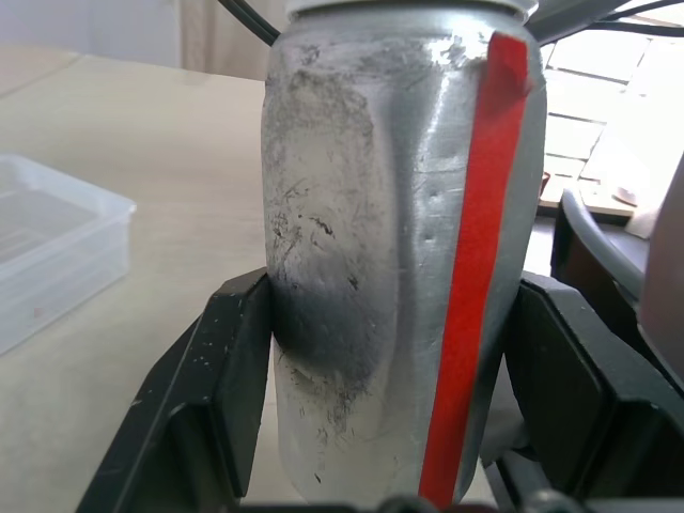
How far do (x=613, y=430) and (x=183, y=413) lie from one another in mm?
61

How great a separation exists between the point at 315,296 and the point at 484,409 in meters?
0.044

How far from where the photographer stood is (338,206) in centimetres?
6.9

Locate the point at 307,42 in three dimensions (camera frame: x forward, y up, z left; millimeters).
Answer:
(67, 35, 6)

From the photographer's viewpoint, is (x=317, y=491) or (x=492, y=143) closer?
(x=492, y=143)

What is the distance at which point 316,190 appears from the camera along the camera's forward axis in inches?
2.81

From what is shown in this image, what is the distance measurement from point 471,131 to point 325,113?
0.074ft

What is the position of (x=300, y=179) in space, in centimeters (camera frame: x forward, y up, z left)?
(7.4, 1.4, 0.7)

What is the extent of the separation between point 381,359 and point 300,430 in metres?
0.035

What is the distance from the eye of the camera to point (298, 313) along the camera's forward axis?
83 millimetres

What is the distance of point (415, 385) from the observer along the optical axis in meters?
0.074

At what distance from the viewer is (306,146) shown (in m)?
0.071

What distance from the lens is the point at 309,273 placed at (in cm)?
7.7

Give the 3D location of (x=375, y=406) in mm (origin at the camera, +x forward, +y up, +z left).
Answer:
(78, -28, -6)

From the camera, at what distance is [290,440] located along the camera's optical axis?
4.01 inches

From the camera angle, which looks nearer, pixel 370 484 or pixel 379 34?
pixel 379 34

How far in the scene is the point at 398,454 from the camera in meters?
0.083

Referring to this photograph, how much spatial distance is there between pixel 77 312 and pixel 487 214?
204 millimetres

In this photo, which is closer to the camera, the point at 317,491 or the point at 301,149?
the point at 301,149

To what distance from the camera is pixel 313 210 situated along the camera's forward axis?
73 mm

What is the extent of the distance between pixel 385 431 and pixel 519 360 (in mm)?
29
